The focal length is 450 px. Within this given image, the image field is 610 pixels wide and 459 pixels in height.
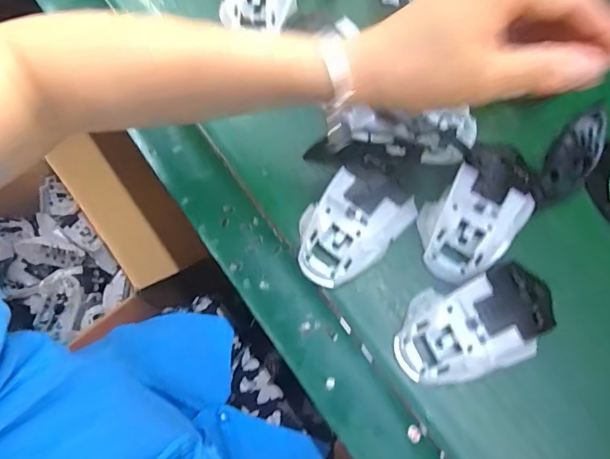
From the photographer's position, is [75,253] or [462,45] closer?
[462,45]

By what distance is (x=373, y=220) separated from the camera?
33.4cm

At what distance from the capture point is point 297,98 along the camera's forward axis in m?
0.254

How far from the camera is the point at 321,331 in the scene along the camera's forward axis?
1.133 feet

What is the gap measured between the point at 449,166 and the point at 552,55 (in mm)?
155

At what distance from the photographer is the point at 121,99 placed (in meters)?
0.272

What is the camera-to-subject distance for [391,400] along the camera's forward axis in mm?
329

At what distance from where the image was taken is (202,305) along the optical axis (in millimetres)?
560

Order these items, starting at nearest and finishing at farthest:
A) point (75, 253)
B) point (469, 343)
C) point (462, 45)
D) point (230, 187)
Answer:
point (462, 45) < point (469, 343) < point (230, 187) < point (75, 253)

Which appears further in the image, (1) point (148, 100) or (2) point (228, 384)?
(2) point (228, 384)

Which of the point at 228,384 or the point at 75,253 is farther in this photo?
the point at 75,253

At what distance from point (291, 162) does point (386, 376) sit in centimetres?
18.5

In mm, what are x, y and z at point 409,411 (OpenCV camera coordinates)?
(74, 130, 324)

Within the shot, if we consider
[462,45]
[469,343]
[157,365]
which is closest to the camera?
[462,45]

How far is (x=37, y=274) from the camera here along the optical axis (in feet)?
2.874

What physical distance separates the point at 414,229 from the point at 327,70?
17.0 centimetres

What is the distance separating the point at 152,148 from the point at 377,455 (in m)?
0.299

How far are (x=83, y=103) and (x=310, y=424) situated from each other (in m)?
0.365

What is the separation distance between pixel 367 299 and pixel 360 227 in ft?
0.189

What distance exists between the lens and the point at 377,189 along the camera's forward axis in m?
0.337

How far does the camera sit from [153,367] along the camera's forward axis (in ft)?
1.556

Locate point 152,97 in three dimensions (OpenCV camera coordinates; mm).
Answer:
(-90, -78, 269)

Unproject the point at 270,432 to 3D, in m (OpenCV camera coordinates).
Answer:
(-0.035, 0.204, 0.458)
